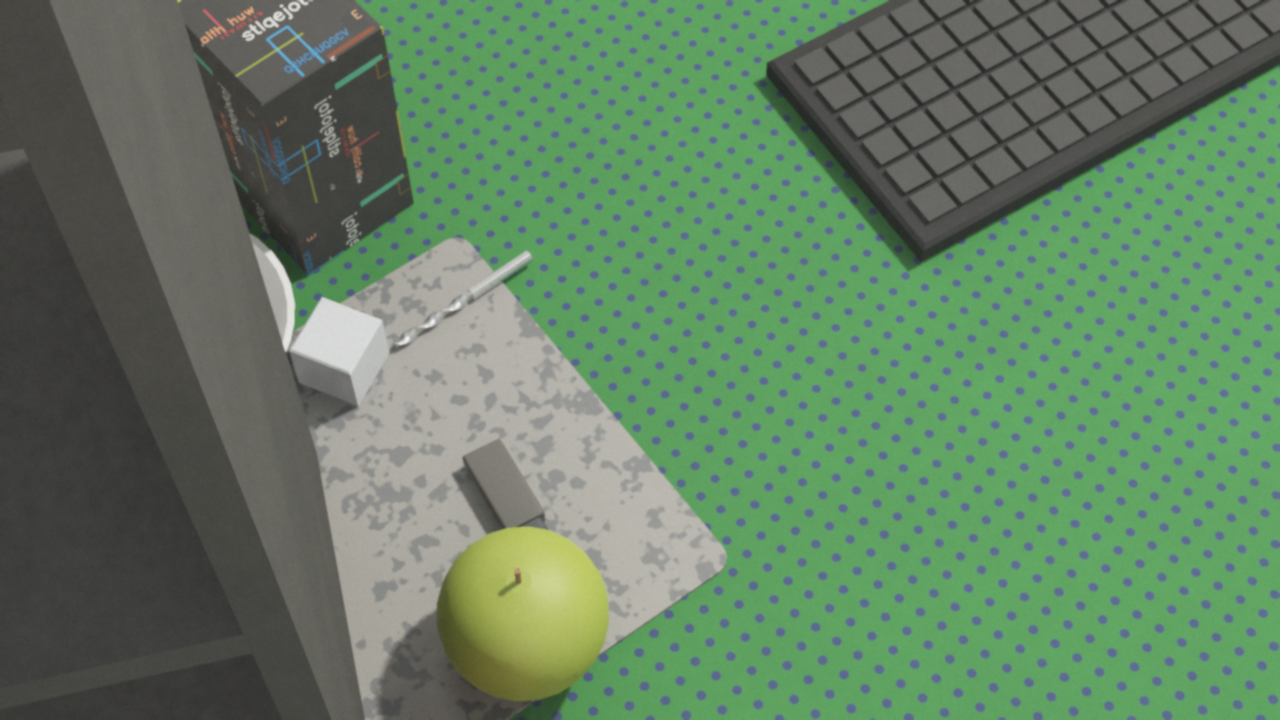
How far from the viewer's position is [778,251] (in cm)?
94.5

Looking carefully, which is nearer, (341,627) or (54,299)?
(54,299)

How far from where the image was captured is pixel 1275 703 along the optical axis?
0.83 meters

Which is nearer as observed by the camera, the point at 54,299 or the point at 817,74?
the point at 54,299

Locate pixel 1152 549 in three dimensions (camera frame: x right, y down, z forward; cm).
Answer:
(22.1, 8.2, 86.8)

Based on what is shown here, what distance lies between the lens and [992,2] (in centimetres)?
99.8

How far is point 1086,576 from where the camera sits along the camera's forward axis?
2.828 ft

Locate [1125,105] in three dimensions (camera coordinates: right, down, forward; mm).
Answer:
(233, -122, 966)

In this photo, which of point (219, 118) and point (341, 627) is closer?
point (341, 627)

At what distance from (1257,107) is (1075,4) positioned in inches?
4.02

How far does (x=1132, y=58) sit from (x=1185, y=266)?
0.367 feet

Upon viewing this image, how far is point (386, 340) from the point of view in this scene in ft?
2.97

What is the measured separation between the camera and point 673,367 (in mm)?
914

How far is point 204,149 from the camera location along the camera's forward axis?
60.6 centimetres

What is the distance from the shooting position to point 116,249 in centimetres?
39.9

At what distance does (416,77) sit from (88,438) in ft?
1.42

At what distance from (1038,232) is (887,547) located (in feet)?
0.60

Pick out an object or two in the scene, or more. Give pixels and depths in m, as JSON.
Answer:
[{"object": "box", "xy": [304, 118], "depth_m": 0.852}, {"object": "plug", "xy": [504, 487], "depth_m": 0.870}]
